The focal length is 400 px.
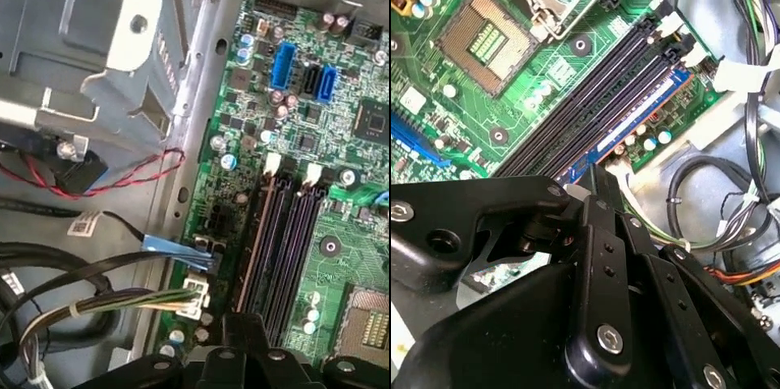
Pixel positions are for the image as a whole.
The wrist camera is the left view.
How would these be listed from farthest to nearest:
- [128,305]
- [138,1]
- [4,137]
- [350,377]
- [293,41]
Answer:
1. [293,41]
2. [128,305]
3. [4,137]
4. [350,377]
5. [138,1]

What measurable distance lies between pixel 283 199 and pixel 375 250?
0.197 feet

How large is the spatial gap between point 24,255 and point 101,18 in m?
0.136

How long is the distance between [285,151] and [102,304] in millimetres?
121

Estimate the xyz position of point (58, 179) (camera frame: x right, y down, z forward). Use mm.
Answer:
(-59, -6, 177)

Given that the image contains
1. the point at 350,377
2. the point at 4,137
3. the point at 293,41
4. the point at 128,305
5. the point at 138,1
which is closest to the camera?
the point at 138,1

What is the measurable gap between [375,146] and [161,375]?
0.171 metres

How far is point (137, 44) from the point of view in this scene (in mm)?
72

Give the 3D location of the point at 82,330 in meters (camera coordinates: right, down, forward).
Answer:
(-0.065, 0.079, 0.236)

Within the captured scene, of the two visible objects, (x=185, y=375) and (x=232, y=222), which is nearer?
(x=185, y=375)

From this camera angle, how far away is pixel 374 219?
216 millimetres

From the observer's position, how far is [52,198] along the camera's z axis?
0.230 m

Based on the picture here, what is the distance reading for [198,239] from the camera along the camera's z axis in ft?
0.687

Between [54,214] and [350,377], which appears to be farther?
[54,214]

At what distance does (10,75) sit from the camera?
229 mm

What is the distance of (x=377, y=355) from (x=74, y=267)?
171 millimetres

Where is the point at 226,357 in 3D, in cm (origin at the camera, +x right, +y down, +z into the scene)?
(0.9, 4.6, 11.2)

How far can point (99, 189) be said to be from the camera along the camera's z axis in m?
0.203

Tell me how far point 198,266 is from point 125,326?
6.7cm

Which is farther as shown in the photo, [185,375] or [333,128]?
[333,128]

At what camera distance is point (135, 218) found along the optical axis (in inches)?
9.08

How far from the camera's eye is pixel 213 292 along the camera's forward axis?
0.212 m

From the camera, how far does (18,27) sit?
0.228m
